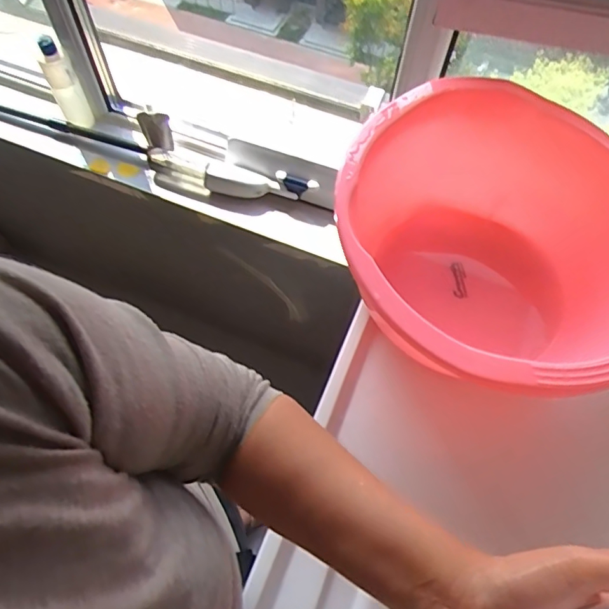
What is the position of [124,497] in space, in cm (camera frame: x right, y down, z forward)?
(-8.8, 9.5, 23.8)

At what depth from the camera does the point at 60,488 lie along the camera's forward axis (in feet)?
0.661

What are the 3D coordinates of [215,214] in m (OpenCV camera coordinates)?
(-0.199, -0.201, 1.081)

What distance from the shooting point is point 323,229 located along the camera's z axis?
1089 mm

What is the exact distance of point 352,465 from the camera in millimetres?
335

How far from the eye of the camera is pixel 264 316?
52.96 inches

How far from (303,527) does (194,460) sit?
0.085 metres

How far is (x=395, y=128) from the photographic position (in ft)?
1.818

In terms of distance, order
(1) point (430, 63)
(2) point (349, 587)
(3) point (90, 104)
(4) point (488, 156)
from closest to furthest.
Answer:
(2) point (349, 587)
(4) point (488, 156)
(1) point (430, 63)
(3) point (90, 104)

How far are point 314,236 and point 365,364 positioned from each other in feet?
1.817

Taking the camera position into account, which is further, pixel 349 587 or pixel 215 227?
pixel 215 227

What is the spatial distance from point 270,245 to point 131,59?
2.598 ft

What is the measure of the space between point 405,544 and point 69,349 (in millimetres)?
216

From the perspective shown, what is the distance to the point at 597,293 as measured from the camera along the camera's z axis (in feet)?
2.107

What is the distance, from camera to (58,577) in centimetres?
20.1

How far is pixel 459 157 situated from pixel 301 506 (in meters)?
0.469

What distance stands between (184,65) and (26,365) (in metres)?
1.407

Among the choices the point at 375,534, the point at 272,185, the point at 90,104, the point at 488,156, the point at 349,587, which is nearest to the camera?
the point at 375,534

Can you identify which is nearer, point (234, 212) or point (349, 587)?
point (349, 587)

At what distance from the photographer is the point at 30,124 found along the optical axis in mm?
1190

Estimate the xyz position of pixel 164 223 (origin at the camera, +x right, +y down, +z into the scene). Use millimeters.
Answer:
(-341, -198, 1182)

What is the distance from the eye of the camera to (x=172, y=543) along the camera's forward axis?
283 millimetres

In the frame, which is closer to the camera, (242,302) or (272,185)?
(272,185)
